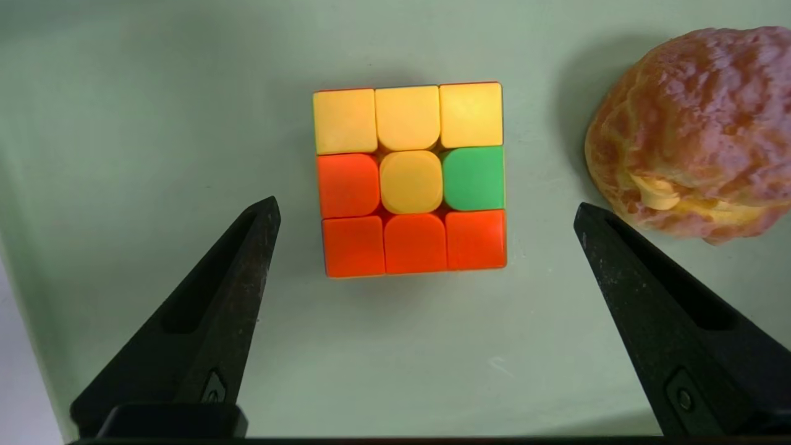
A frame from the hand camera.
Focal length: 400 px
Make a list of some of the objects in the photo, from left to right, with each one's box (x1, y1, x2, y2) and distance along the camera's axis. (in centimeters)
- colorful puzzle cube: [313, 82, 507, 278], 11.8 cm
- brown cream puff: [585, 27, 791, 244], 12.0 cm

